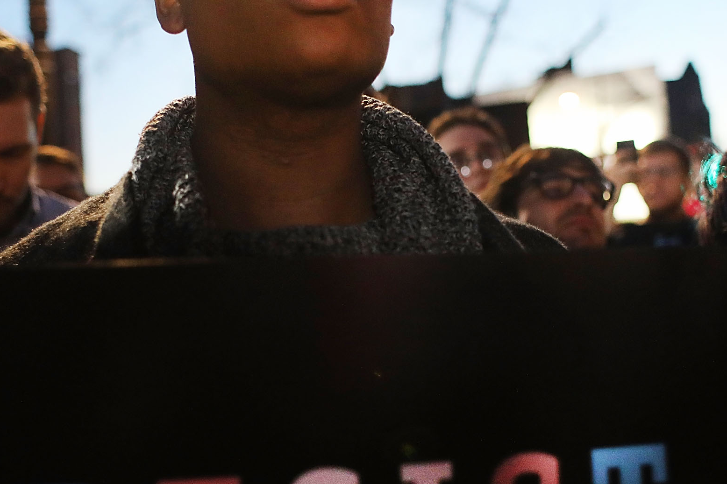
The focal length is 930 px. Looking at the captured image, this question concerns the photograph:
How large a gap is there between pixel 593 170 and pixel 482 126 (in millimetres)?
1389

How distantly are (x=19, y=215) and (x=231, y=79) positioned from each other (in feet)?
6.61

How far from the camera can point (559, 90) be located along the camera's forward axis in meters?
10.6

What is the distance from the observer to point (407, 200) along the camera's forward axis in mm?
1314

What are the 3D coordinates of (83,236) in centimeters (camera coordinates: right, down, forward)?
(-39, -1, 129)

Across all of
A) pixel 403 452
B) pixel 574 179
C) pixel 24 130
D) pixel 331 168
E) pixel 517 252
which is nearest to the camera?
pixel 403 452

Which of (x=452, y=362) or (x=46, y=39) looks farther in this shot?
(x=46, y=39)

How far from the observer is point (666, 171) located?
19.4 ft

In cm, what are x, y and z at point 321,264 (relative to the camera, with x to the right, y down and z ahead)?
(-4, 2, 94)

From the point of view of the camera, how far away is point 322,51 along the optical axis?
1.14m

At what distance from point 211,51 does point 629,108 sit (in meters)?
10.1

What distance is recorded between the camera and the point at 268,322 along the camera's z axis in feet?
3.07

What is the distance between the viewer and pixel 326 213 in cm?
130

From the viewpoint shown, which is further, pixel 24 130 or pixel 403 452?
pixel 24 130

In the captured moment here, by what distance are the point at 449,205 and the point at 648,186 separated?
16.0 ft

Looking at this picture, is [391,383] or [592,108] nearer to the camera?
[391,383]

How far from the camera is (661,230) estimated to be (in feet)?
19.0

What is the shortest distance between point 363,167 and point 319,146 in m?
0.12

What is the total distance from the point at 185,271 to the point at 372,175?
502 mm

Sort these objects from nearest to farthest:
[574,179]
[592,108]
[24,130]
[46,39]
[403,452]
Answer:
[403,452] < [24,130] < [574,179] < [46,39] < [592,108]

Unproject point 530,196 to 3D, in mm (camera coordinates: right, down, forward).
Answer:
(629, -173, 3552)

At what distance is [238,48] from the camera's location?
117cm

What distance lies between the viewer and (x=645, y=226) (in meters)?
5.95
